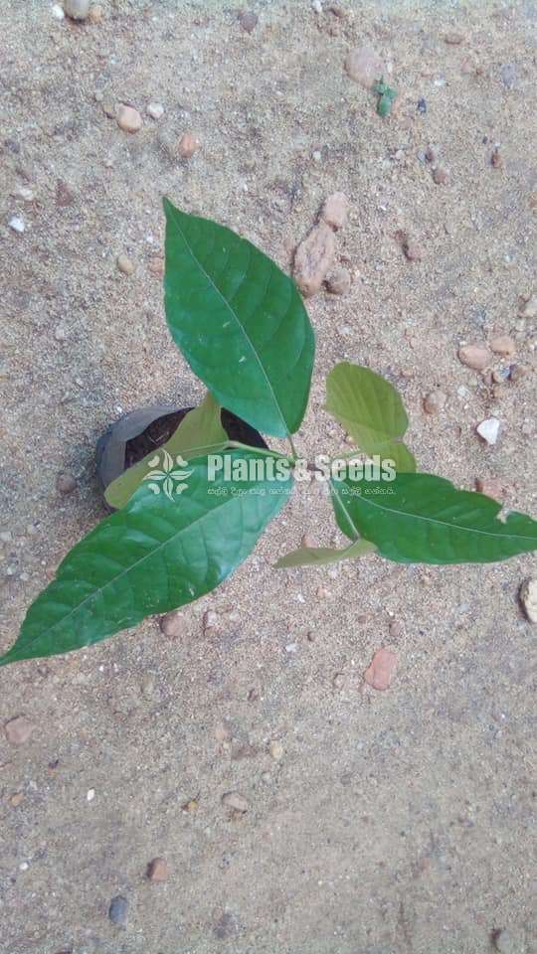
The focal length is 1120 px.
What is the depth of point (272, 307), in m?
0.550
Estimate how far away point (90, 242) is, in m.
0.834
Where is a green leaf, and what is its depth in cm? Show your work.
Position in the image: (238, 322)
Endpoints: (166, 199), (295, 429)
Apparent size = √((295 - 166)² + (429 - 199)²) = 264 px
Actual size ≈ 13.0 cm
Depth = focal length × actual size / apparent size = 1120 × 13.0 / 264 = 55.2 cm
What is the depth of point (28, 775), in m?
0.804
